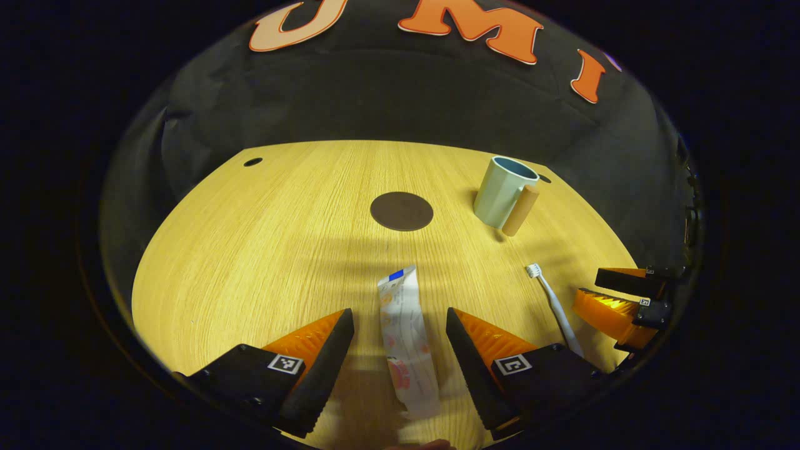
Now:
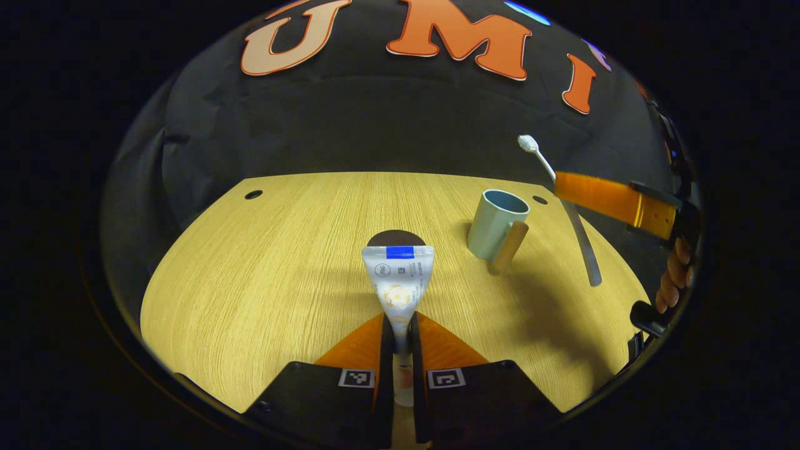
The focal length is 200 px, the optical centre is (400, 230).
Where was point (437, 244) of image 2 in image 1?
[443, 208]
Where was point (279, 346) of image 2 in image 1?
[271, 315]
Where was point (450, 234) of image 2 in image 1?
[456, 199]
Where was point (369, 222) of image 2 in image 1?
[372, 184]
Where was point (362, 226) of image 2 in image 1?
[366, 187]
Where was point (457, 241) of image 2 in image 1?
[464, 207]
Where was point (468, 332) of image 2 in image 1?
[477, 298]
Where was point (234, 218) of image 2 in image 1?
[231, 184]
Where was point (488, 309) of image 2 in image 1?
[497, 275]
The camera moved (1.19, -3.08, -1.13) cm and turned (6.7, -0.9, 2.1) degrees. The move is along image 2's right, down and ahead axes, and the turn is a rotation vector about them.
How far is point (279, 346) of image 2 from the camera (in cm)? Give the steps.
Match in image 1: (271, 315)
Lens distortion: too large to triangulate
Depth by eye ≈ 15.3 cm
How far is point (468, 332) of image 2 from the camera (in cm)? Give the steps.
Match in image 1: (477, 298)
Lens distortion: too large to triangulate
Depth by eye ≈ 19.0 cm
